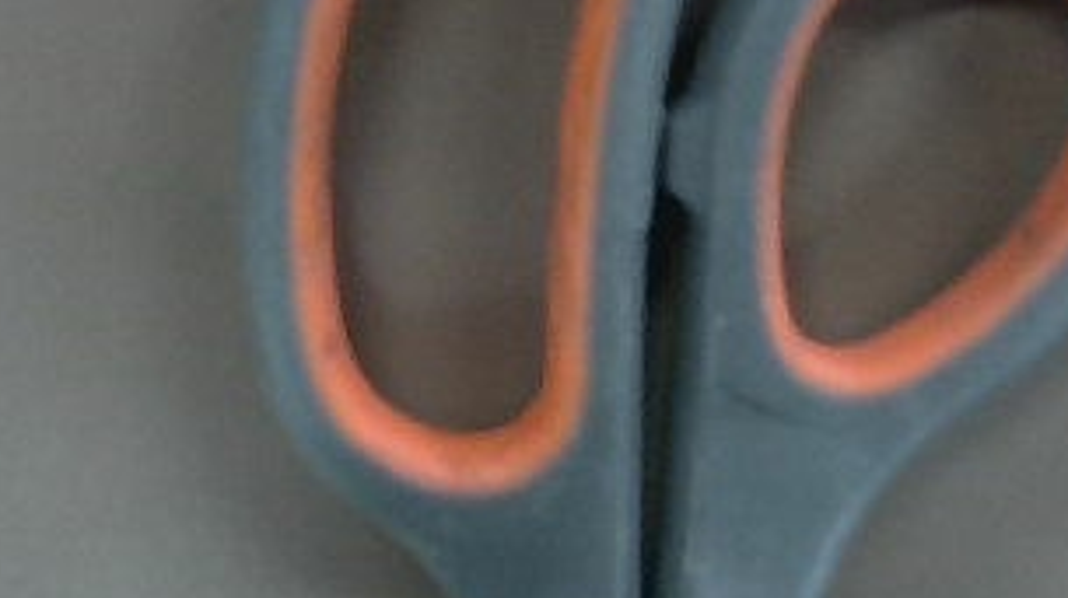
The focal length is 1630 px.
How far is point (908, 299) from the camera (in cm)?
14.7
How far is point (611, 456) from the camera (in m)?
0.138
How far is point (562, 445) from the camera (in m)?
0.138
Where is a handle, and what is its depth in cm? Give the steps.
Position in the image: (516, 512)
Edge pixels: (248, 218), (642, 254)
Span in pixels = sqrt((642 - 248)^2 + (254 - 218)^2) = 396 px
True span ≈ 3.4 cm
Depth = focal length * true span / span in pixels = 1630 * 3.4 / 396 = 14.0 cm
